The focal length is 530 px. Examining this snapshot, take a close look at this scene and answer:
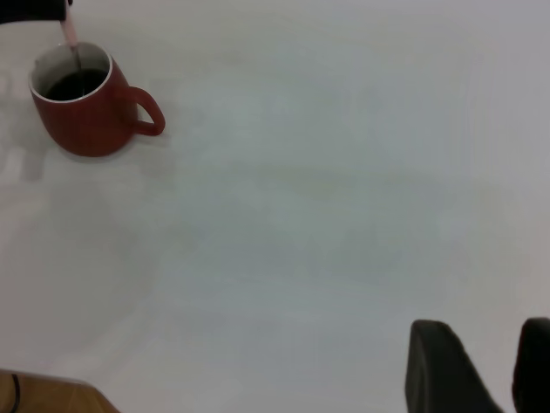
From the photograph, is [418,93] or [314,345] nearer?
[314,345]

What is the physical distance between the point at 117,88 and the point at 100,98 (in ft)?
0.06

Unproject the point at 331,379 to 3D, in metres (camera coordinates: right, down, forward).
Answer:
(0.049, 0.150, 0.461)

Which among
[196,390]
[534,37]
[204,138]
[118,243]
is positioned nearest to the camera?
[196,390]

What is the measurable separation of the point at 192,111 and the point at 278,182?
5.38 inches

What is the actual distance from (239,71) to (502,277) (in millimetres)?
370

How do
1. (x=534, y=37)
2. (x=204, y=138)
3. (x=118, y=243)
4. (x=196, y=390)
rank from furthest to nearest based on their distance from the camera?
(x=534, y=37) > (x=204, y=138) > (x=118, y=243) > (x=196, y=390)

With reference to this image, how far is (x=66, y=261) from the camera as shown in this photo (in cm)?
51.3

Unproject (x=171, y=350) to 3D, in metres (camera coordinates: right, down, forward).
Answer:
(-0.092, 0.128, 0.471)

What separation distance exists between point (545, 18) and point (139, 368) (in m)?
0.65

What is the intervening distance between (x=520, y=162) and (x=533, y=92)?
107 millimetres

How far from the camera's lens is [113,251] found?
0.52 metres

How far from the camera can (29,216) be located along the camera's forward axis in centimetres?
53.7

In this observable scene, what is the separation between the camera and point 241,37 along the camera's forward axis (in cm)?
66.9

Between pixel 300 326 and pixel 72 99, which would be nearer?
pixel 300 326

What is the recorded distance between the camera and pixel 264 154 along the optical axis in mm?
579

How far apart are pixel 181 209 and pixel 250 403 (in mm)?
203

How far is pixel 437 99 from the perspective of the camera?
62.3cm

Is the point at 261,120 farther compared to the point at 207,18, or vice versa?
the point at 207,18

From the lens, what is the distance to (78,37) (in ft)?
2.18

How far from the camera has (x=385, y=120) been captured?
23.90 inches

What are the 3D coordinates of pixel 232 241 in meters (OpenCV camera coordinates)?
(-0.043, 0.035, 0.526)

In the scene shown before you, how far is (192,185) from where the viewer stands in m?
0.56
